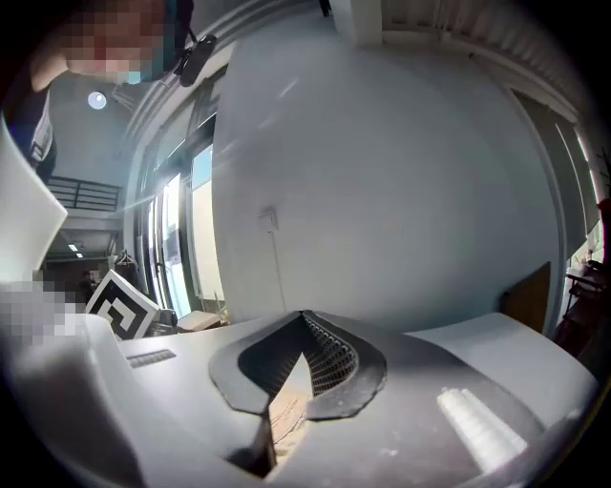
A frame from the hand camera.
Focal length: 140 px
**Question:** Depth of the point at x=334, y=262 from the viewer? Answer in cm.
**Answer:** ~57.3 cm

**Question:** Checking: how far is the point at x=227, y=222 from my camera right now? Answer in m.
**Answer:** ~0.758 m

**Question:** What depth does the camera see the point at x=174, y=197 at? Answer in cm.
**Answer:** ~145.9 cm

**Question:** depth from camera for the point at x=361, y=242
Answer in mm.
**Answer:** ~542 mm

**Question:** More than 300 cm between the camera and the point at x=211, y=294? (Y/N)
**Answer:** N

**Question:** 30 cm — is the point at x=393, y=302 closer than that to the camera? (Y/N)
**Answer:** N

